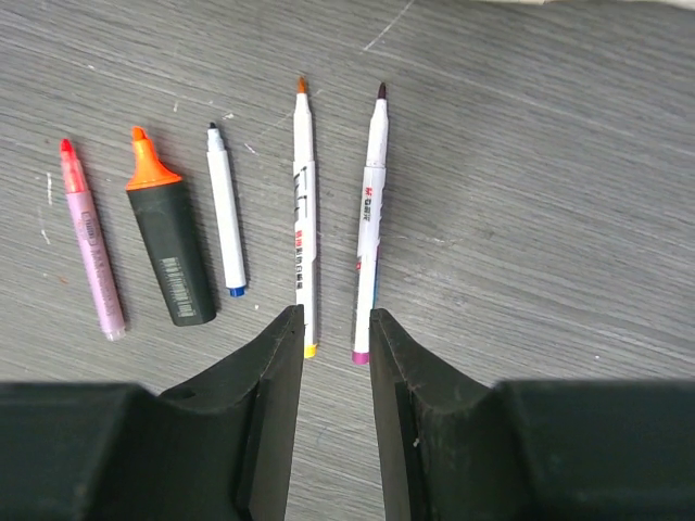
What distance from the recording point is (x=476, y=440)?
0.041 meters

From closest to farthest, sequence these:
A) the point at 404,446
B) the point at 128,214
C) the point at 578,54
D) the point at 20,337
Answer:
the point at 404,446 < the point at 578,54 < the point at 128,214 < the point at 20,337

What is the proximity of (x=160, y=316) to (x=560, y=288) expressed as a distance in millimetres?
210

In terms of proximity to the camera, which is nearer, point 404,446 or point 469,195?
point 404,446

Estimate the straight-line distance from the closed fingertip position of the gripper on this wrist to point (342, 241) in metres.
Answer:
0.069

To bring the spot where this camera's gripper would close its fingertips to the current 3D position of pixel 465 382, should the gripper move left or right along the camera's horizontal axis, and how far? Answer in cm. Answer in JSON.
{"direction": "right", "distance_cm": 2.6}

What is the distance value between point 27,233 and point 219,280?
10.8cm

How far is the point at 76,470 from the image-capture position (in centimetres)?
3.1

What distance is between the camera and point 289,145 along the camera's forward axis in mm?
201

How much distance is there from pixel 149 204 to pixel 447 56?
0.150 m

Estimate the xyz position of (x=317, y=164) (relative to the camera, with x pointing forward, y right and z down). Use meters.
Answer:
(0.202, -0.011, -0.048)

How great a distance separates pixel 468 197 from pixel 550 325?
79 mm

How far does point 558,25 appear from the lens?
17.5cm

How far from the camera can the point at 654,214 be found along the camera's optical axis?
0.635 ft

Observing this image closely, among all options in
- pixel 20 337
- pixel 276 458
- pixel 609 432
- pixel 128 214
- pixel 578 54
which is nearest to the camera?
pixel 609 432

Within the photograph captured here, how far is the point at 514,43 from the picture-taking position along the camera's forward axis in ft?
0.587

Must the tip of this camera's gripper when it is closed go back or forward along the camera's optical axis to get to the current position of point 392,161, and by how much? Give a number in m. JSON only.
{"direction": "forward", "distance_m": 0.049}

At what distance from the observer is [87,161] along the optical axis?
0.212 m

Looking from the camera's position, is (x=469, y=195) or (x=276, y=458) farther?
(x=469, y=195)

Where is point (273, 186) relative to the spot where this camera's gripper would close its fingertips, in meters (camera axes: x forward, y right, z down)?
(0.057, -0.031, -0.056)

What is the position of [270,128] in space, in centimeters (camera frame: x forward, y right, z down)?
(19.9, -3.3, -6.4)

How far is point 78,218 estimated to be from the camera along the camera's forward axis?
8.29 inches

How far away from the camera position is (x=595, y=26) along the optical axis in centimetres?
17.4

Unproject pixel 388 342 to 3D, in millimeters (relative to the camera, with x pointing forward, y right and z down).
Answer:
(106, 12, 19)

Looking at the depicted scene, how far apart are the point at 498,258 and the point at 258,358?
148mm

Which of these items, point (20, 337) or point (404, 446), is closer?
point (404, 446)

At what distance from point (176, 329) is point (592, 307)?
218 mm
